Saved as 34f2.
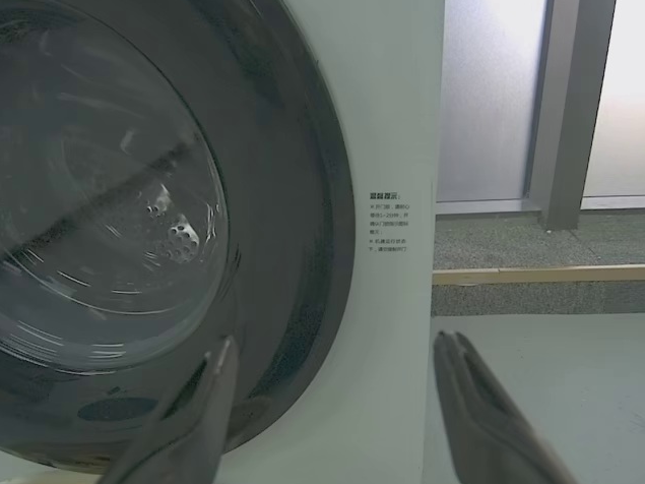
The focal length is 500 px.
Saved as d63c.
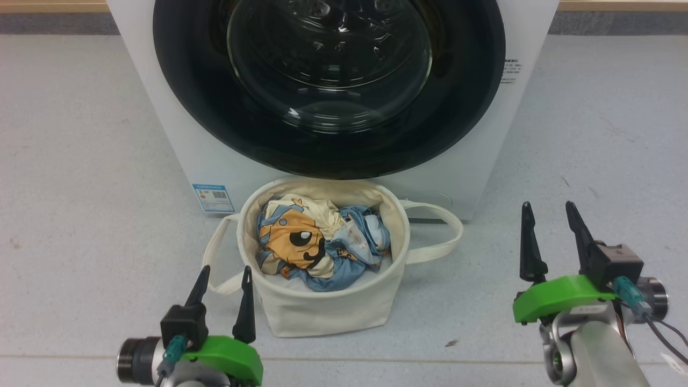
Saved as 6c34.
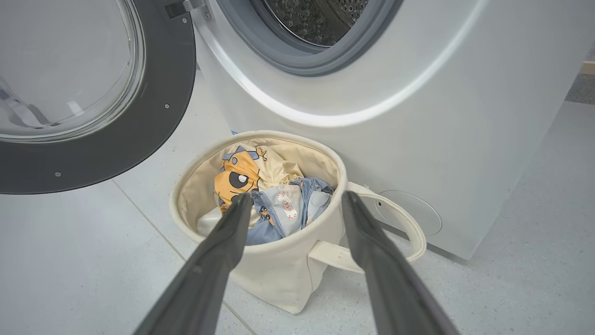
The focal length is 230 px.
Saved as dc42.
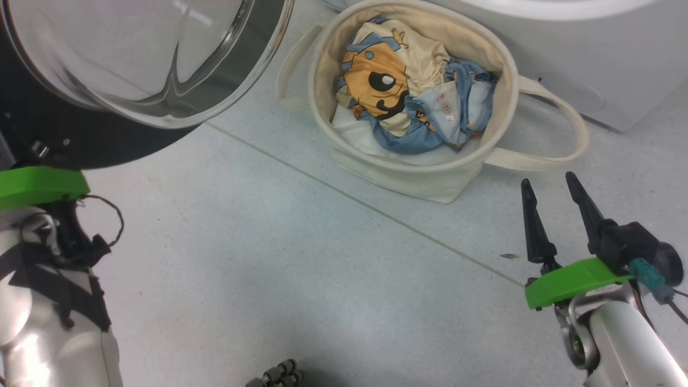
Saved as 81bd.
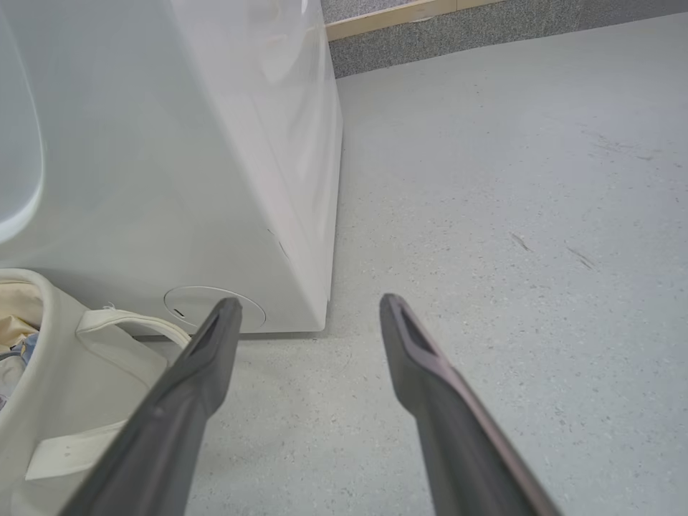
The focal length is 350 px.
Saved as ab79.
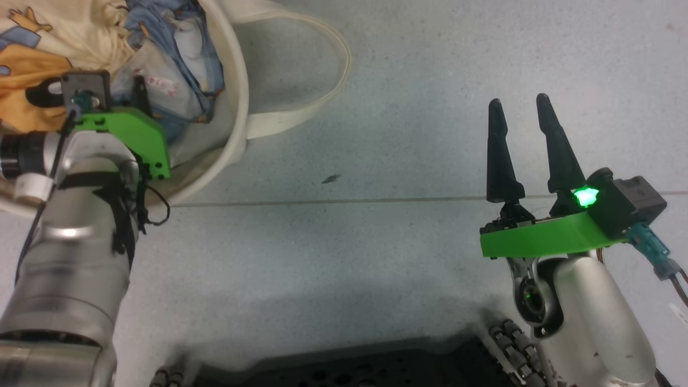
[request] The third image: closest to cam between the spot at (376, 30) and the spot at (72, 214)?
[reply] the spot at (376, 30)
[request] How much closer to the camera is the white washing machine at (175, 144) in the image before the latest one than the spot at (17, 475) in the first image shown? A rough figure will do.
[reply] 320 millimeters
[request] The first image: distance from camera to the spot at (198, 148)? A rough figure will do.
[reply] 390 millimeters
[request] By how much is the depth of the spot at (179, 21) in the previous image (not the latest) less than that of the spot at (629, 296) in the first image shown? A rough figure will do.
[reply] 965 millimeters
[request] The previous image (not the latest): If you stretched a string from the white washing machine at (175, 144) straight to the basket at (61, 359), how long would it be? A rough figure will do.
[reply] 198 millimeters
